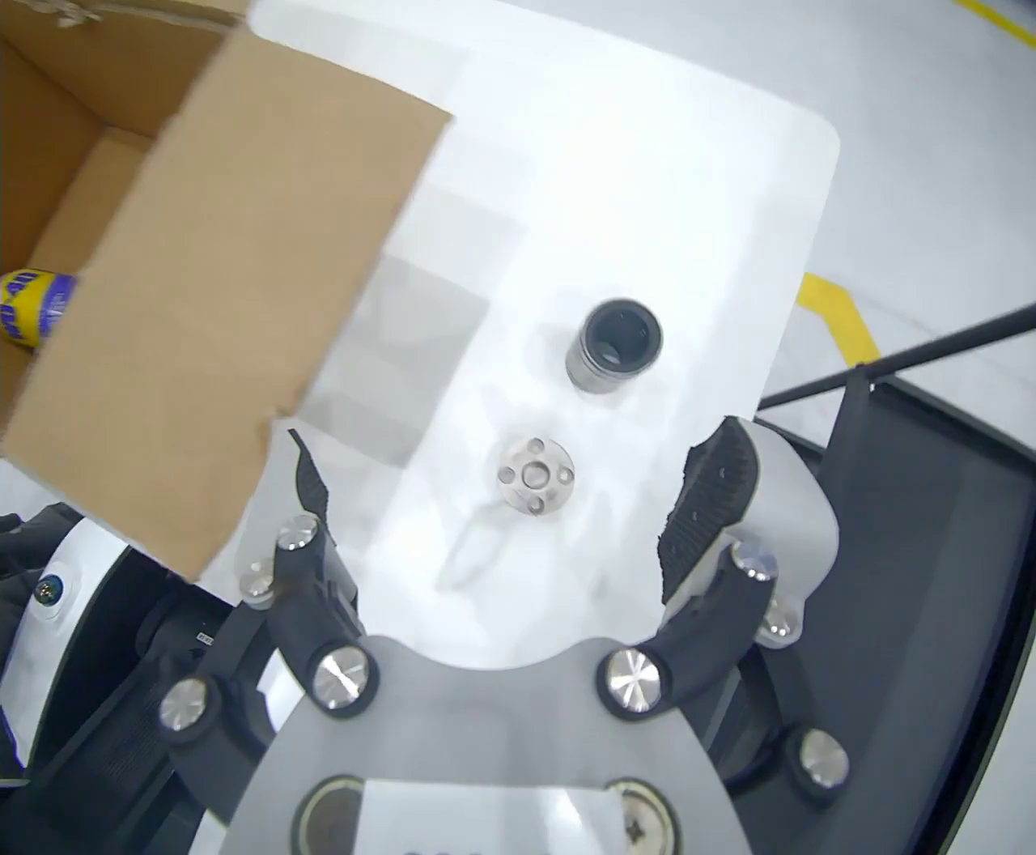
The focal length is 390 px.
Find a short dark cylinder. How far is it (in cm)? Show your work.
Pixel: (613, 346)
Endpoints: (579, 329), (648, 368)
Span in pixels = sqrt((648 - 579)**2 + (368 - 329)**2) = 79 px
True span ~ 4.9 cm
Distance from the camera = focal length * true span / span in pixels = 390 * 4.9 / 79 = 24.2 cm
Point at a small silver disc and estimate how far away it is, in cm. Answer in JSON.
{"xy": [537, 476], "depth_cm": 28.1}
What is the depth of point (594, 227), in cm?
31.7
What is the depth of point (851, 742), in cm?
43.7
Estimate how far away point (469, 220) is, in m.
0.322
